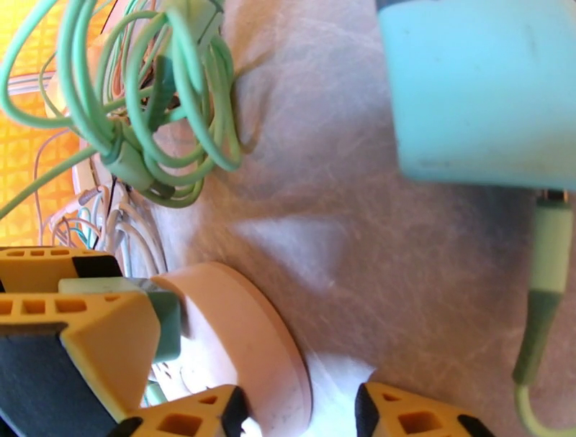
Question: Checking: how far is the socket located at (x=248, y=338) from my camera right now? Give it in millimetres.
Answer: About 96 mm.

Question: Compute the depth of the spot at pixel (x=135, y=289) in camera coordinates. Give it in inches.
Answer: About 3.4 in.

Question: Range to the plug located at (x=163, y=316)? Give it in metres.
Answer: About 0.092 m.

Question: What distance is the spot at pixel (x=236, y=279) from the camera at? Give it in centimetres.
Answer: About 11.6 cm.

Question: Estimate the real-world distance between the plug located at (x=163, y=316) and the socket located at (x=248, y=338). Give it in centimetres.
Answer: About 3.0 cm.

